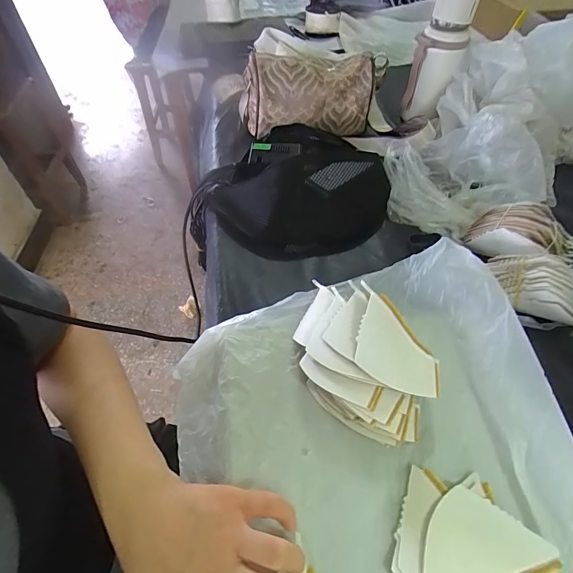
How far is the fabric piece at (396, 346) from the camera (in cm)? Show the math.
Edge pixels: (361, 281), (435, 397)
True size: about 12.7 cm
Size in the image = sqrt((435 - 361)^2 + (397 - 281)^2) = 138 px
Focal length: about 360 px
Distance from the camera = focal length * true size / size in the image = 360 * 12.7 / 138 = 33.1 cm
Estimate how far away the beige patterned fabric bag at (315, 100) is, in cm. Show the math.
Edge pixels: (243, 94), (372, 98)
True size: about 23.5 cm
Size in the image = sqrt((372 - 243)^2 + (98 - 94)^2) = 129 px
Distance from the camera = focal length * true size / size in the image = 360 * 23.5 / 129 = 65.6 cm
